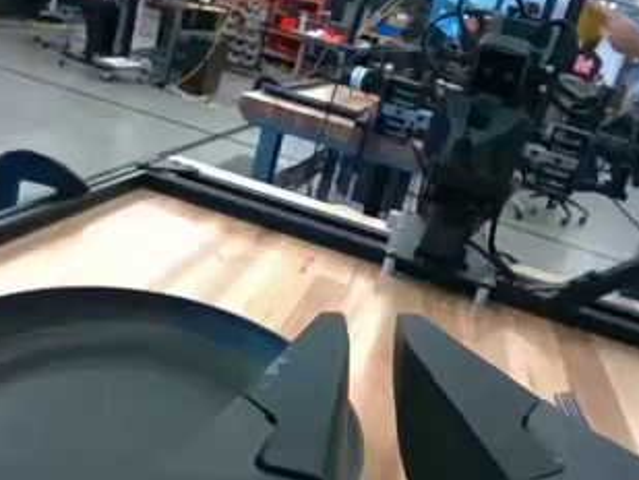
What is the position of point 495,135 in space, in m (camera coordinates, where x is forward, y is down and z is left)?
(0.611, -0.096, -0.160)

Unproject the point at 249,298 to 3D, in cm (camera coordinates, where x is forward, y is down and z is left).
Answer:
(59.2, 5.2, 6.2)

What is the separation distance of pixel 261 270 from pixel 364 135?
122.9cm

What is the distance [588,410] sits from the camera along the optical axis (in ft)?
1.84

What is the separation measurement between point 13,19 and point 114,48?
33.49 inches

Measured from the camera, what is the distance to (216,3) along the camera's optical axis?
16.153 ft

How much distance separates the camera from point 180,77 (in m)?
5.06

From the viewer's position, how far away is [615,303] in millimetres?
787

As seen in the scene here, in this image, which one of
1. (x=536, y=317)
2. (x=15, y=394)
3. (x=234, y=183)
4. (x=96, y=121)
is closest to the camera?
(x=15, y=394)

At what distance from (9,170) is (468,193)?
0.47 metres

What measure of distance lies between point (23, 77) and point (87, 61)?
0.54 m

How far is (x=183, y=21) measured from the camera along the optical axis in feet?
16.32

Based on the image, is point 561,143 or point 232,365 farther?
point 561,143

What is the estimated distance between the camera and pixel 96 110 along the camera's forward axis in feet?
15.57

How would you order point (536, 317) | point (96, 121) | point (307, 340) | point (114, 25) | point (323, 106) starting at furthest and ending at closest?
point (114, 25), point (96, 121), point (323, 106), point (536, 317), point (307, 340)

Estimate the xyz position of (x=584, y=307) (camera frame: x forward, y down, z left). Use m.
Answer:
(0.750, 0.075, -0.296)

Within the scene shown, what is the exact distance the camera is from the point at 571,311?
74.3 cm

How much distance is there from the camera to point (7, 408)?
0.36 m

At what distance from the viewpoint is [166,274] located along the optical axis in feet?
1.94

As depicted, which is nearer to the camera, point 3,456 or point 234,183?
point 3,456

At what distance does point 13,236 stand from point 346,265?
0.33 meters
